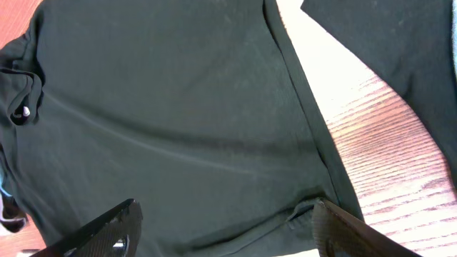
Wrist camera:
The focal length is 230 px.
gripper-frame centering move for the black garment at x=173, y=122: left by 6.5 cm, down by 4.0 cm
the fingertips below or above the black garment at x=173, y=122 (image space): below
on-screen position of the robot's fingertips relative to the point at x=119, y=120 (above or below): below
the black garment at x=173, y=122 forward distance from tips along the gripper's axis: 18.5 cm
